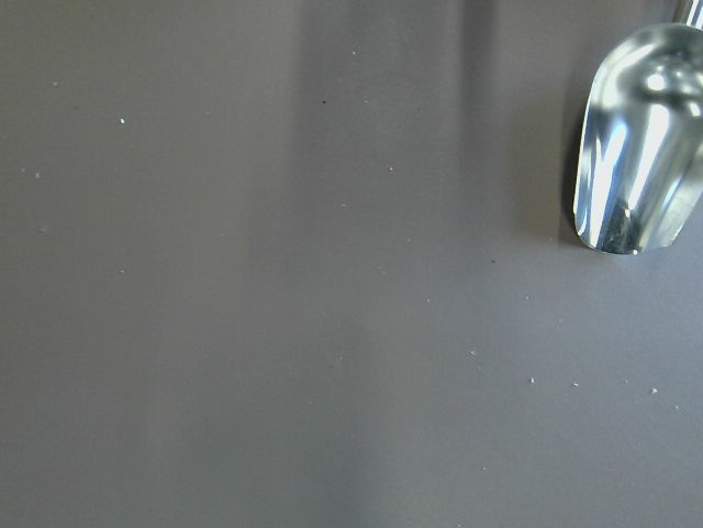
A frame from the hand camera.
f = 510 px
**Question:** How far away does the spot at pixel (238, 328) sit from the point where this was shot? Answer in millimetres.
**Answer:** 349 millimetres

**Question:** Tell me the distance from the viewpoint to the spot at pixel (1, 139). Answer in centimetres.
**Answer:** 37.4 centimetres

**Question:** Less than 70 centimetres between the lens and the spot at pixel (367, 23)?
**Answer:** Yes

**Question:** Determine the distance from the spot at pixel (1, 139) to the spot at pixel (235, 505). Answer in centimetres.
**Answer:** 31.2 centimetres

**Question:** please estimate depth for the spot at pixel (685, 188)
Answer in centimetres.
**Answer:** 32.9 centimetres

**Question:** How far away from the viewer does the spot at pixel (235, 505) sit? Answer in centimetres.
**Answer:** 33.3 centimetres

